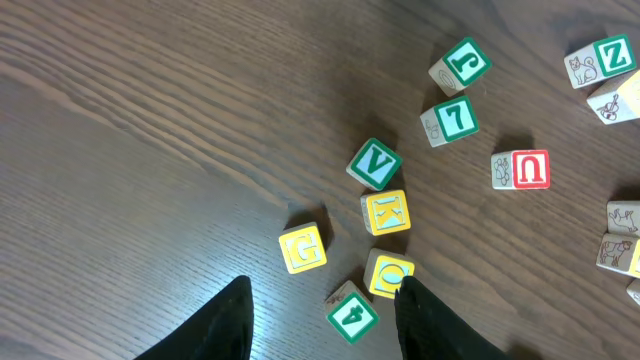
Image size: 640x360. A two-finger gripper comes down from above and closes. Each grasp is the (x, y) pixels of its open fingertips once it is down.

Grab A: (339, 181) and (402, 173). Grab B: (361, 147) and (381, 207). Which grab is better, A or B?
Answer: A

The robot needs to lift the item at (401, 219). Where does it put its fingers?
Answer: [[344, 197], [406, 174]]

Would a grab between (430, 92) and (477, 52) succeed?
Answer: Yes

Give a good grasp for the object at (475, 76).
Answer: [[431, 53], [472, 94]]

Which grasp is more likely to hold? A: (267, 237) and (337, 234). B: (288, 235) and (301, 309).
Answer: A

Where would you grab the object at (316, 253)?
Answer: [[272, 252], [333, 235]]

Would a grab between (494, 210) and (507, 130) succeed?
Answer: Yes

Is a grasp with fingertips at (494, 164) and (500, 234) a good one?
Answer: No

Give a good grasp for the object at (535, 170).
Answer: [[511, 206], [513, 134]]

